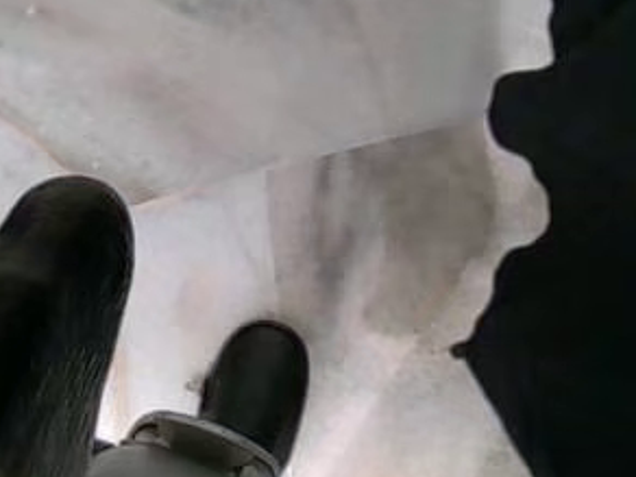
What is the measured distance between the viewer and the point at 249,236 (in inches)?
25.59

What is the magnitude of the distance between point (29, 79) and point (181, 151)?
12.9cm

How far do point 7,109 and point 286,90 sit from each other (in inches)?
8.34

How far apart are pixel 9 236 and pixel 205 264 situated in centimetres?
57.0

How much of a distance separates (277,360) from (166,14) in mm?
268

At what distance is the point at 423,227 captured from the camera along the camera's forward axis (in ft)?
2.129

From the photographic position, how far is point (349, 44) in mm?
644

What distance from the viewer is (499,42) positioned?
64.2cm

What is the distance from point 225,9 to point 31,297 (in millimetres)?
598

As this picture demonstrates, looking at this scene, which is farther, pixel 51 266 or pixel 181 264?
pixel 181 264

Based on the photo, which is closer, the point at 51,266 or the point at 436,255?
the point at 51,266

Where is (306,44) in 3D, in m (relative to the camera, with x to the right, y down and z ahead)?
(-0.009, -0.145, 0.644)

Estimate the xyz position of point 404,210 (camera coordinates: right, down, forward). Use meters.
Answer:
(0.062, -0.022, 0.648)

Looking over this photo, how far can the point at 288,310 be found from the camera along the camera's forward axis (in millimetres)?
652

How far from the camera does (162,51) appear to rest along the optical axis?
64.5 cm

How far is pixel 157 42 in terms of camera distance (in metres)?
0.645

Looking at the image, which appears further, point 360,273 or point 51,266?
point 360,273

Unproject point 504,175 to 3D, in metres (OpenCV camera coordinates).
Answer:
(0.135, -0.047, 0.647)

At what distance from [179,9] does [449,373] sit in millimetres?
334

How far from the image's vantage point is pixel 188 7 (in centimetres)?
64.4

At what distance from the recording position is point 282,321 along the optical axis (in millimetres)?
653
